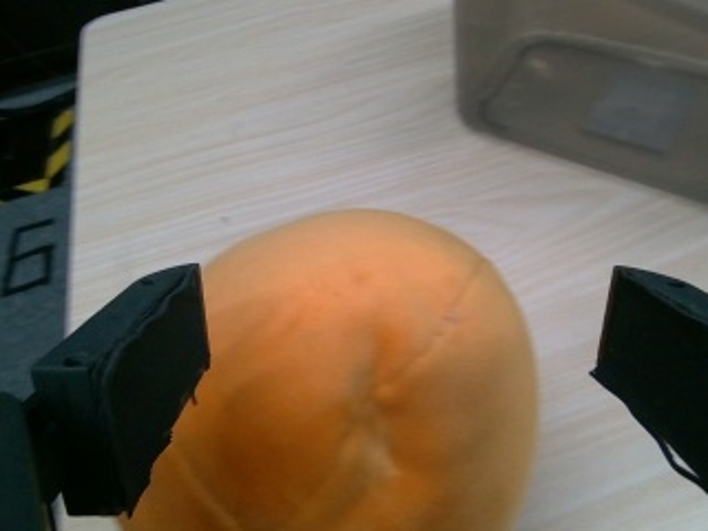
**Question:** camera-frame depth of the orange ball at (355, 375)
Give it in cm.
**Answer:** 11.4 cm

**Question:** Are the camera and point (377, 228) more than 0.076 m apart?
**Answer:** yes

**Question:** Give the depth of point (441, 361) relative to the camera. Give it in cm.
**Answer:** 11.9 cm

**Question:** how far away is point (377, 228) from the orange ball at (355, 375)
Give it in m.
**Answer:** 0.046 m

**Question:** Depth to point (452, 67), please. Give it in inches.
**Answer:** 13.5 in

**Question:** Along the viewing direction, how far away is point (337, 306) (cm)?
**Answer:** 12.2 cm

